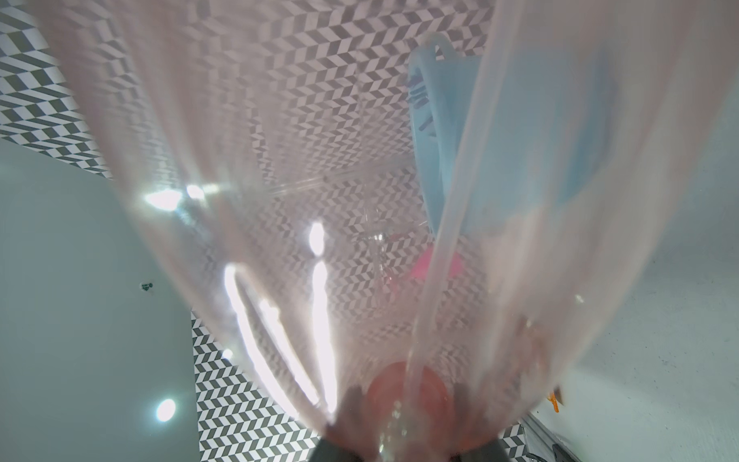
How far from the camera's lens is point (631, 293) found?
24.9 cm

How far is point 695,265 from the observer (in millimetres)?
190

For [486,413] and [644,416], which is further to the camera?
[644,416]

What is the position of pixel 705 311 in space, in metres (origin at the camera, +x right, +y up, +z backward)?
(0.261, -0.058, -0.187)

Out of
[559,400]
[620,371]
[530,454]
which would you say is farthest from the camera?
[530,454]

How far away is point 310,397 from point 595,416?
1.490ft

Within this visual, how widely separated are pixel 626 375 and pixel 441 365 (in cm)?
34.1

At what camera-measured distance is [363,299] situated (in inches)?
7.46

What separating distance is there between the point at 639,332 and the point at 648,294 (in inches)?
1.74

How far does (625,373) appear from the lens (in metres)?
0.275

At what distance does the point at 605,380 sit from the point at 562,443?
0.707ft

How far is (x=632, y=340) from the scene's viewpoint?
0.260 m

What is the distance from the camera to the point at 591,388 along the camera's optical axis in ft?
1.107

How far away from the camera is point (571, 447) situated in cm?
40.9

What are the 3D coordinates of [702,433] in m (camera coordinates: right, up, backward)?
(0.282, -0.160, -0.201)

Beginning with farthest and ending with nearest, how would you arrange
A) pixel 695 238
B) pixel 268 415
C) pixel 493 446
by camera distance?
pixel 268 415 → pixel 695 238 → pixel 493 446

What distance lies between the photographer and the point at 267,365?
105 millimetres

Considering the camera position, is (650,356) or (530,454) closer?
(650,356)

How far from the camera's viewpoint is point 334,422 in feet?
0.242

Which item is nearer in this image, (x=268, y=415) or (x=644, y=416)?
(x=644, y=416)

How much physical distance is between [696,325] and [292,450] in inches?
33.73

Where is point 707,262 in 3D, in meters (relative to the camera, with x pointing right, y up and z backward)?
(0.253, -0.021, -0.182)

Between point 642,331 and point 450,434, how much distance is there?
1.007 ft
